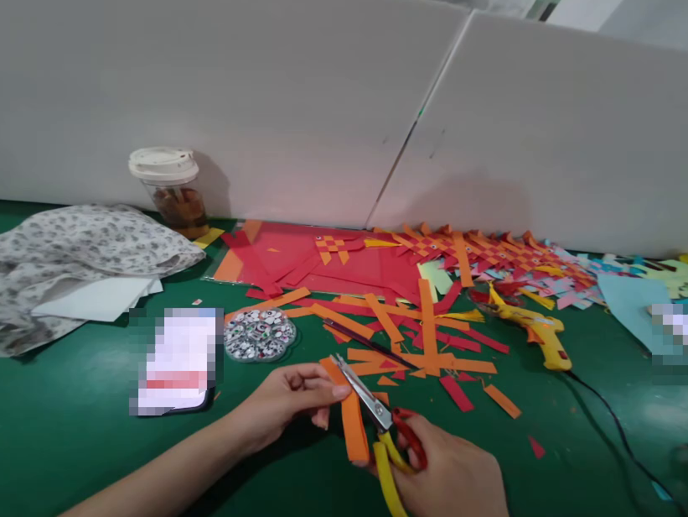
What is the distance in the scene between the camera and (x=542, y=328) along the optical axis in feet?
1.407

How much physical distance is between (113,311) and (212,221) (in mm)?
295

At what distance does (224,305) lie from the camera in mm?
376

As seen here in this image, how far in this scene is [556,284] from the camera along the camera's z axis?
1.852ft

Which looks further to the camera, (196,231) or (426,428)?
(196,231)

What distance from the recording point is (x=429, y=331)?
0.407 metres

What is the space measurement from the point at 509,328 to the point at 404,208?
13.26 inches

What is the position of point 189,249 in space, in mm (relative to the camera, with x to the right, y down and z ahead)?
(-256, -19, 407)

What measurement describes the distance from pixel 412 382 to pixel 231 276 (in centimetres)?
33.4

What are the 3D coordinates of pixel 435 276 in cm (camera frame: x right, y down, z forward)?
(17.0, 4.5, 51.2)

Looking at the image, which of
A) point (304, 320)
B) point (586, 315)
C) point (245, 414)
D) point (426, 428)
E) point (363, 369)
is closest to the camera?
point (245, 414)

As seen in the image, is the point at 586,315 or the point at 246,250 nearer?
the point at 246,250

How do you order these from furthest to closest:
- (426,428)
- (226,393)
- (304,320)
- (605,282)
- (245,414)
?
(605,282) > (304,320) > (226,393) > (426,428) > (245,414)

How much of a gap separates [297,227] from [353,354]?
0.350 m

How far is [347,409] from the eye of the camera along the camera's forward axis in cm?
22.7

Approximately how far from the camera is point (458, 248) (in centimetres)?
56.5

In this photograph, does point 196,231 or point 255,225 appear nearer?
point 196,231

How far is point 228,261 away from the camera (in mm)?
443

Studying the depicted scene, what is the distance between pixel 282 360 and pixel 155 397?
145mm

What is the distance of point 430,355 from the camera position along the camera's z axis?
376 millimetres

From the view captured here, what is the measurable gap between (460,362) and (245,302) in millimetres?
332

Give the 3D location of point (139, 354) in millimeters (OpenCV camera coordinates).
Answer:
(-255, 157, 294)

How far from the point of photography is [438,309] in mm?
447
